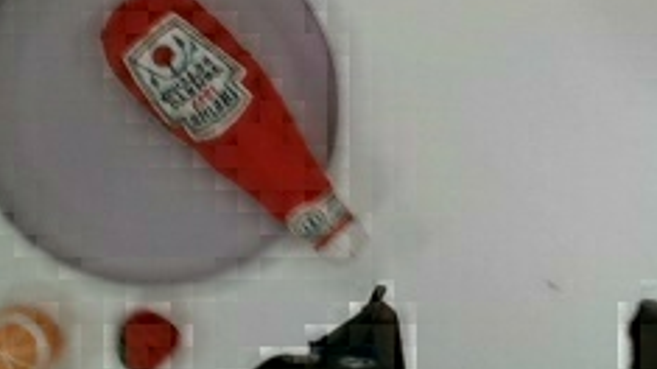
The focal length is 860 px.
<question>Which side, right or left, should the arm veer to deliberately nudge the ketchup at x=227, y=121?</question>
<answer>Left.</answer>
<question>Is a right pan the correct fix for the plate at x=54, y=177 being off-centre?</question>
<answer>No.</answer>
